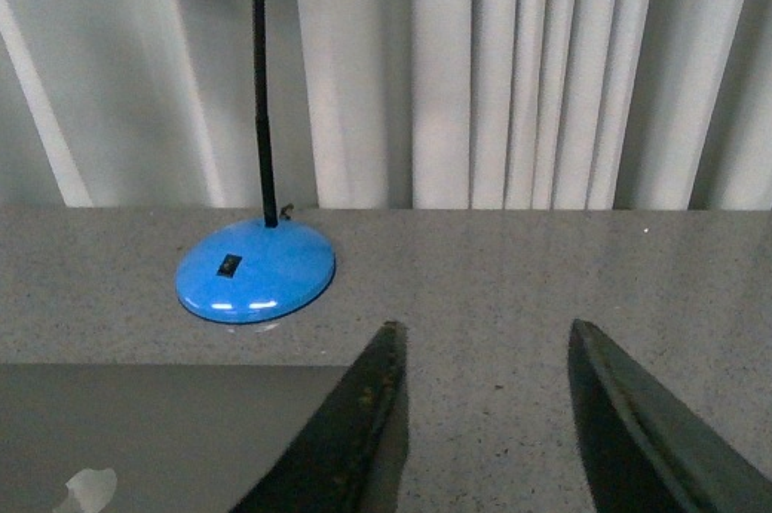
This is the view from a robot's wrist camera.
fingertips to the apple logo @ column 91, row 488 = 13.9 inches.
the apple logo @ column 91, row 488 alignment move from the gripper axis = 8.2 inches left; 9.8 inches down.
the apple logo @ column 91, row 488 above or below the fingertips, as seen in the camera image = Below.
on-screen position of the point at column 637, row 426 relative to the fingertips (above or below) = Below.
